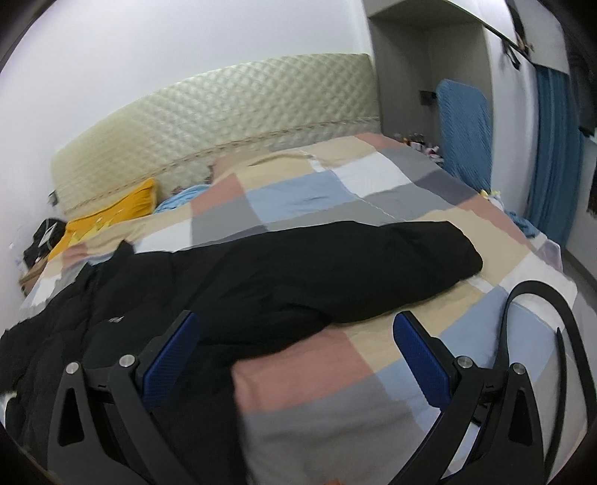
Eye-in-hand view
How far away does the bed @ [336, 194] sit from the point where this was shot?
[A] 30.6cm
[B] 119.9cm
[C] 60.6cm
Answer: C
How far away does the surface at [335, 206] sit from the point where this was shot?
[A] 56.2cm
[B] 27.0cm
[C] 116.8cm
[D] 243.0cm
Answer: A
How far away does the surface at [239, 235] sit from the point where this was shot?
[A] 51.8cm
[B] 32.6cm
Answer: A
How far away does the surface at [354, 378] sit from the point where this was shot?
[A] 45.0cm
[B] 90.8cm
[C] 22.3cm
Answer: C
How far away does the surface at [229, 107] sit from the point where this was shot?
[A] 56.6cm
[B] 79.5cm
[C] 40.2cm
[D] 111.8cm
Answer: B
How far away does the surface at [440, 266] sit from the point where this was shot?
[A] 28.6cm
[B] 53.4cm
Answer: A
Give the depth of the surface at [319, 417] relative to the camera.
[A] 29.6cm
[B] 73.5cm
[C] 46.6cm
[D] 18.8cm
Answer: D
